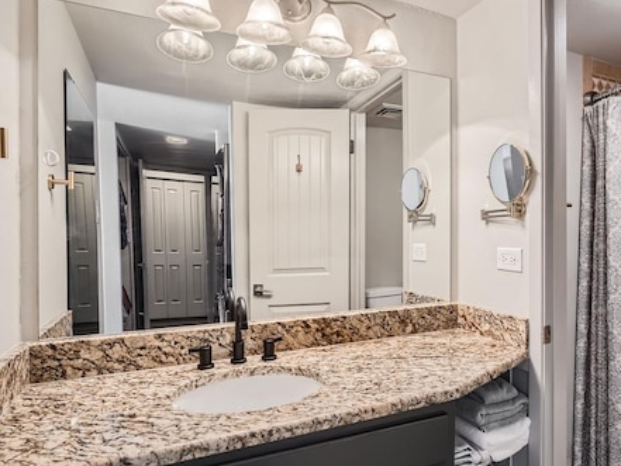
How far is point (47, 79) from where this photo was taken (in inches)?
52.4

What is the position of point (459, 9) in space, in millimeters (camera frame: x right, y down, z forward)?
(642, -956, 1766)

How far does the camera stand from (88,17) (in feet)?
4.55

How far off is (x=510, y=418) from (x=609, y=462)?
1.04 metres

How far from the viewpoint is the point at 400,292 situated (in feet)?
5.89

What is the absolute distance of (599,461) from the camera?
198cm

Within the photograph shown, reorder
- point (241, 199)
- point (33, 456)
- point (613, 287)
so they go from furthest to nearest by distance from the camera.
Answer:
point (613, 287) → point (241, 199) → point (33, 456)

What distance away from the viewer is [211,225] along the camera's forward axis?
153 cm

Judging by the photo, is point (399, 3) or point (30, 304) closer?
point (30, 304)

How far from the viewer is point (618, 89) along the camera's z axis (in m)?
1.96

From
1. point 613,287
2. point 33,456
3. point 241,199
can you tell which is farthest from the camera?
point 613,287

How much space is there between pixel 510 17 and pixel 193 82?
1187 millimetres

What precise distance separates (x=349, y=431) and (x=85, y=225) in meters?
1.00

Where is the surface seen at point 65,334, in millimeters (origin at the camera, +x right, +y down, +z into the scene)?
(-706, 297, 1352)

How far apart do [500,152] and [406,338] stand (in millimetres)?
808

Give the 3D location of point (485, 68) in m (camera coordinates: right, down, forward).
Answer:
(0.72, -0.67, 1.67)

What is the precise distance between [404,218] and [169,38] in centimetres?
110

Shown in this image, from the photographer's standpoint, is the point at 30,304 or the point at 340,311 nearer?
the point at 30,304

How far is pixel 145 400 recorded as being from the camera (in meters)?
1.12

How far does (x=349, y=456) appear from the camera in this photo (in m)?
1.01

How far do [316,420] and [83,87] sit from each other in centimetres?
121

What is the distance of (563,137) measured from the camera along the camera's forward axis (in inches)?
57.0

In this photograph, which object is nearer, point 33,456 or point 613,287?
point 33,456
